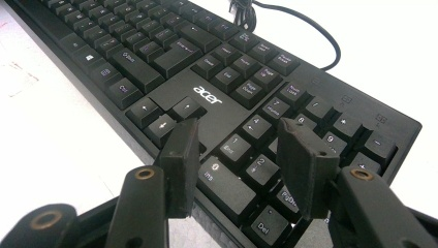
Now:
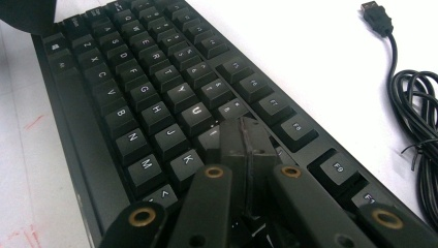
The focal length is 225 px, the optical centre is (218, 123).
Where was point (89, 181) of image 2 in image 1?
[45, 28]
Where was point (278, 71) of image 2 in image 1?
out of view
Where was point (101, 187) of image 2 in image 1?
[53, 29]
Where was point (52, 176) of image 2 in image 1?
[20, 44]
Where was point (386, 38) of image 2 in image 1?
out of view
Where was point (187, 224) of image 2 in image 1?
on the gripper
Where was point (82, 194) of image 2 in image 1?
[42, 36]
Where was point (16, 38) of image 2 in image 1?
out of view
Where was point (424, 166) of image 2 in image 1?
[238, 12]
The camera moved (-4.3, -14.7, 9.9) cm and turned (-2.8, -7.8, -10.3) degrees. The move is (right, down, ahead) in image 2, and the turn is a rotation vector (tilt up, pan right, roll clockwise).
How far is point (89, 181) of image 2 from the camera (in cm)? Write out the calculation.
Same point in image 1: (45, 28)
Lens distortion: small
With the camera's turn undone = (45, 28) rotated by (2.8, 7.8, 10.3) degrees = (105, -2)
Disparity in y = -2 − 181 = -183 px
Pixels from centre = -2 − 123 = -125 px
Depth = (focal length × move down − pixels from centre × move ahead) ÷ disparity = (225 × (-14.7) − (-125) × 9.9) ÷ (-183) = (-3307.5 − (-1237.5)) ÷ (-183) = -2070 ÷ (-183) = 11.3 cm
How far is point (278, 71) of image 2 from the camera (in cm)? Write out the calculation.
Same point in image 1: out of view, so can't triangulate
Depth ≈ 17.5 cm
